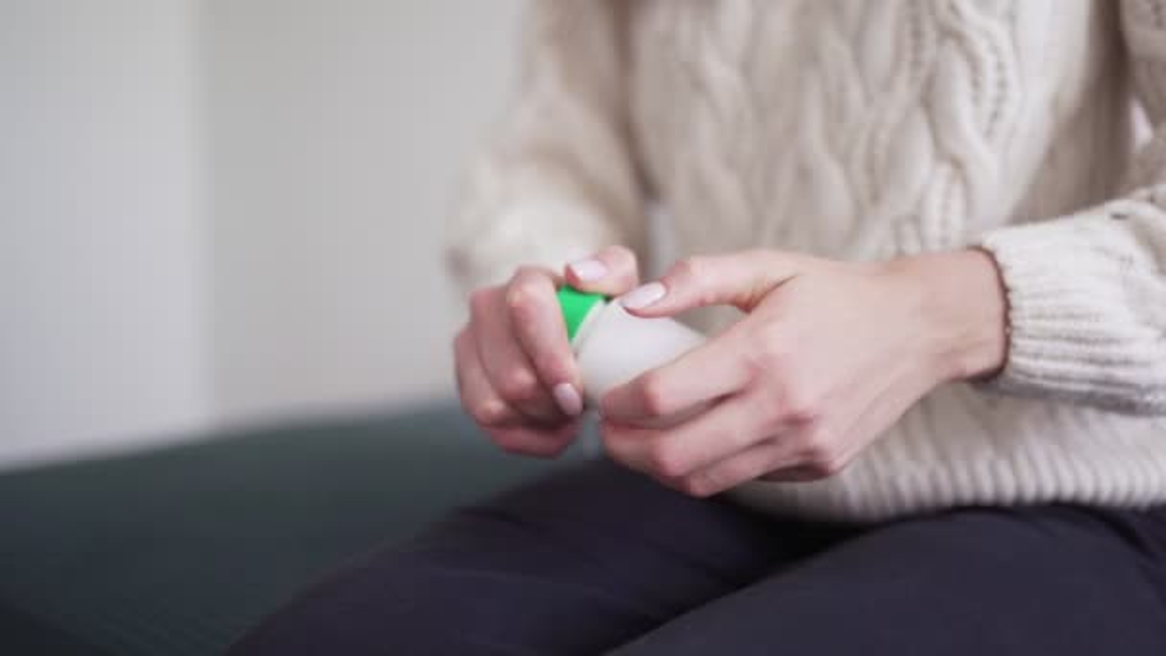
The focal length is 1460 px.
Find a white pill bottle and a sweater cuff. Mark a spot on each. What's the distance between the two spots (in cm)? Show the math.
White pill bottle: pixel (618, 340), depth ≈ 63.5 cm
Sweater cuff: pixel (1069, 309), depth ≈ 65.4 cm
Difference in the image plane ≈ 20.3 cm
Depth difference = 65.4 − 63.5 = 1.9 cm
Total distance = √(difference in the image plane² + depth difference²) = √(20.3² + 1.9²) = 20.4 cm
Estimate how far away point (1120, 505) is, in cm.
72.7
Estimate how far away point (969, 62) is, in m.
0.734
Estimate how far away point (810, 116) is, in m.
0.801
